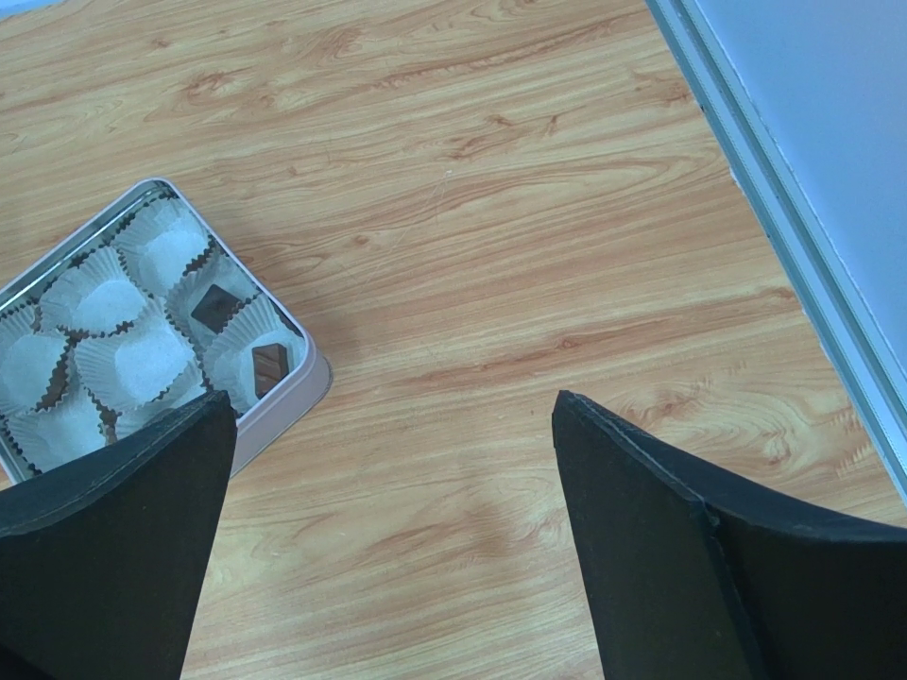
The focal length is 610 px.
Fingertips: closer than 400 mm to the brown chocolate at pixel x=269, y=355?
Yes
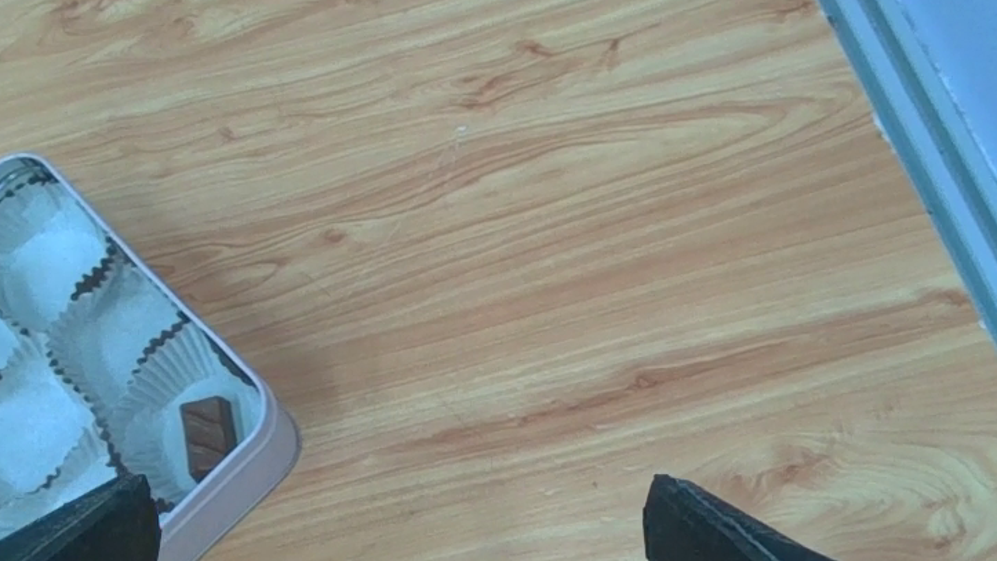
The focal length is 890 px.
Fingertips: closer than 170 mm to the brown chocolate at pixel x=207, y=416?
No
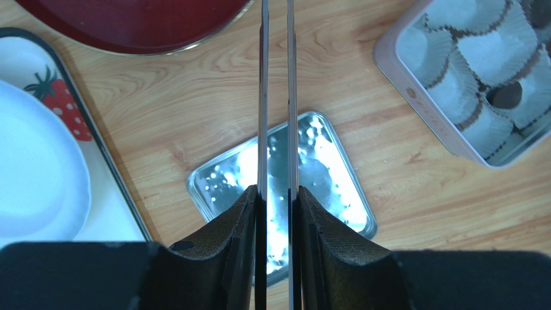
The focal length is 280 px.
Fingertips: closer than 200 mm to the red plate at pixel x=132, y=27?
No
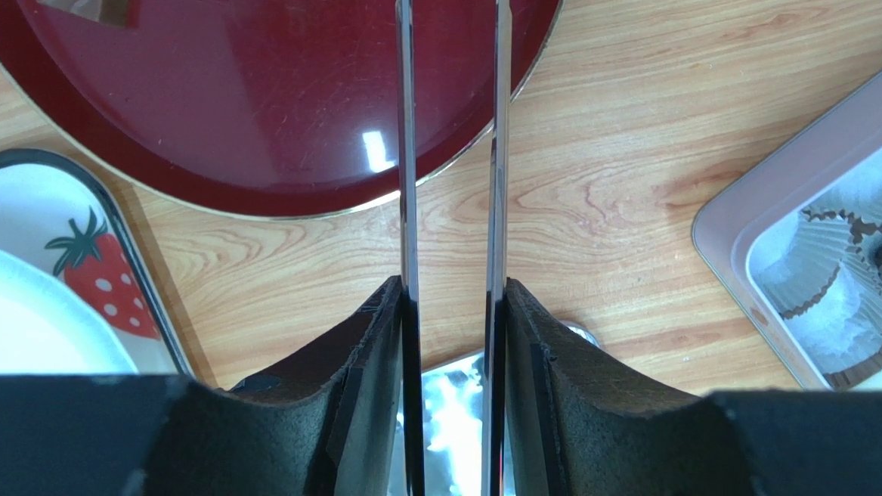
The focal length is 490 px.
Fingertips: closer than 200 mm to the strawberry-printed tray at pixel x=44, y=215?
No
